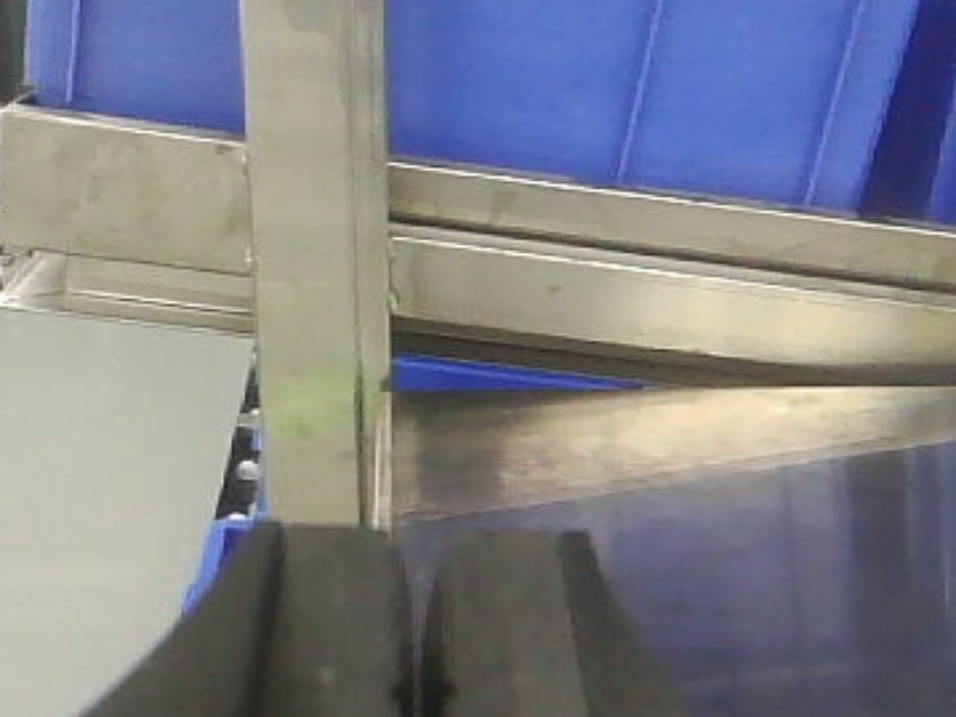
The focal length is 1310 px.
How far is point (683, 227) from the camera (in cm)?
65.1
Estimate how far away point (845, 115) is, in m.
0.671
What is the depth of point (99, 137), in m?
0.629
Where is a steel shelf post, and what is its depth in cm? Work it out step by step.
Location: (312, 129)
Edges: (245, 129), (383, 125)
Apparent size = √((383 − 245)² + (129 − 125)²) = 138 px
Physical size ≈ 6.2 cm
Depth = focal length × physical size / apparent size = 1310 × 6.2 / 138 = 58.9 cm
